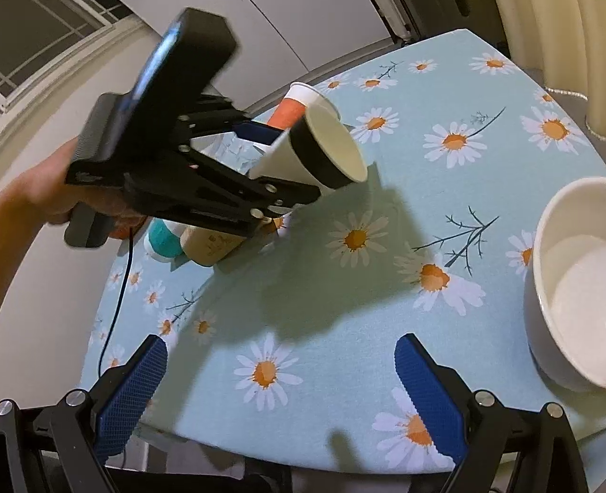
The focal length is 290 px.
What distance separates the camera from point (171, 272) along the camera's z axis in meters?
0.382

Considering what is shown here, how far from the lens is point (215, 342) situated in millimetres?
267

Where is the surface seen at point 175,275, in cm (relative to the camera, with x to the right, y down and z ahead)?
(-17.3, 3.8, 37.0)

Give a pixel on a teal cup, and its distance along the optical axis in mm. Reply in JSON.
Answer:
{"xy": [163, 239], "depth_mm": 342}

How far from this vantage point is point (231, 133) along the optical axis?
0.339 meters

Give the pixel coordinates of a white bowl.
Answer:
[600, 286]

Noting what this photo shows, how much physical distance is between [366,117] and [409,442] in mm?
321

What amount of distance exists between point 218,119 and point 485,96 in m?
0.267

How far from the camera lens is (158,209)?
148 millimetres

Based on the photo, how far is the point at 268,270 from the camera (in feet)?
0.911

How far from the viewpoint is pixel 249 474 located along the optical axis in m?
0.490

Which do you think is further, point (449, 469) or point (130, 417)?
point (449, 469)

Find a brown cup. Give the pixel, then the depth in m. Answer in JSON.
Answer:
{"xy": [211, 243], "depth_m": 0.287}

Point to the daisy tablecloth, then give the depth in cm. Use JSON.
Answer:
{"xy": [330, 314], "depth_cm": 21.8}

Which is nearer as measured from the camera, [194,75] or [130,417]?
[130,417]

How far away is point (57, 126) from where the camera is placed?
661 millimetres

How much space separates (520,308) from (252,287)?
0.756 ft

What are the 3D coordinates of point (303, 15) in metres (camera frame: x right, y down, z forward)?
(0.030, -1.147, 1.114)

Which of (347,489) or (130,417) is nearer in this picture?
(130,417)

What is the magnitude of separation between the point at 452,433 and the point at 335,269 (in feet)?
0.585

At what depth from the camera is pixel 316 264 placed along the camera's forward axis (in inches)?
9.84
